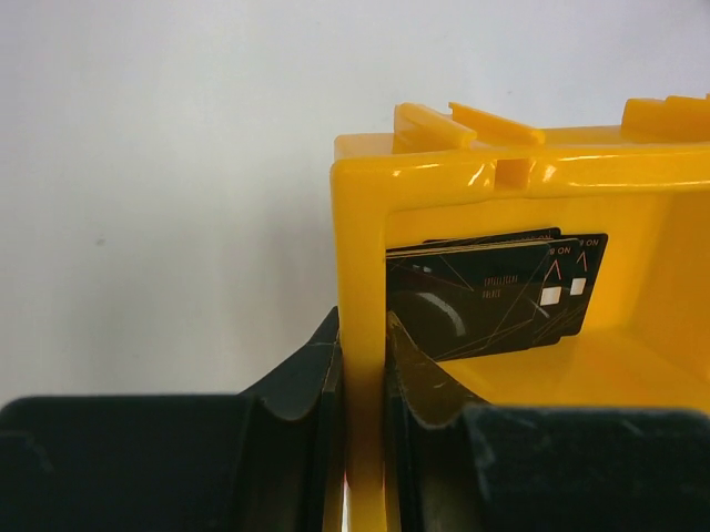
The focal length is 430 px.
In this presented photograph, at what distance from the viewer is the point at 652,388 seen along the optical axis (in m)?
0.177

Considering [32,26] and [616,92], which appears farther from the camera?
[616,92]

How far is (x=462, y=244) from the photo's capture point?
0.175 meters

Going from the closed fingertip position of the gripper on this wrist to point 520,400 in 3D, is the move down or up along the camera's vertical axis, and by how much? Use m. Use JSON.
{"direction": "down", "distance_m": 0.036}

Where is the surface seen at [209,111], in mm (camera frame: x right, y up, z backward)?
(-83, 86, -243)

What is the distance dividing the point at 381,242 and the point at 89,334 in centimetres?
15.3

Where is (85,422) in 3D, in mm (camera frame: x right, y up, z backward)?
(-21, -12, -33)

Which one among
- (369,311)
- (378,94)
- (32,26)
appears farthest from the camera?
(378,94)

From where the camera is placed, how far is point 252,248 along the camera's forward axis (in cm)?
22.6

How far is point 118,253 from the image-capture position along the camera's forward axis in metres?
0.199

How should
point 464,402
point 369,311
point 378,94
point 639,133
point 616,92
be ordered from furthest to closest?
point 616,92 → point 378,94 → point 639,133 → point 369,311 → point 464,402

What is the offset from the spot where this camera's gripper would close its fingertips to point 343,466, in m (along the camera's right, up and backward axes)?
(-0.005, -0.031, 0.042)

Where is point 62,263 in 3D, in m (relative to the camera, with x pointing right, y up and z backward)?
(-0.129, 0.000, -0.188)

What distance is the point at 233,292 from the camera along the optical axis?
0.215 meters

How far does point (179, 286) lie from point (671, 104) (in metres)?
0.209

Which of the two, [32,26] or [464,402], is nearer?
[464,402]

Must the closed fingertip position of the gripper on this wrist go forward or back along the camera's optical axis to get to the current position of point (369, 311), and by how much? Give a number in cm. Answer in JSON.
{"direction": "back", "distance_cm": 5.1}

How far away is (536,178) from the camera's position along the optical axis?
0.309 ft

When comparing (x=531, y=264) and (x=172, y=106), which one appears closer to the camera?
(x=531, y=264)

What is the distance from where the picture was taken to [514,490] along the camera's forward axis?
30 millimetres

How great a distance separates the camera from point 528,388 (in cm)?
18.0

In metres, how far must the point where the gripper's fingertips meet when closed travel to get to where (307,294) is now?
0.086

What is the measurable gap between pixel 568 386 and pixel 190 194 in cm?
19.9

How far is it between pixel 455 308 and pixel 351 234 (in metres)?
0.105

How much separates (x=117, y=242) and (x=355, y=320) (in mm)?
152

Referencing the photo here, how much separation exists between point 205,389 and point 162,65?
17.8 centimetres

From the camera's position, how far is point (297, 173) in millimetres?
254
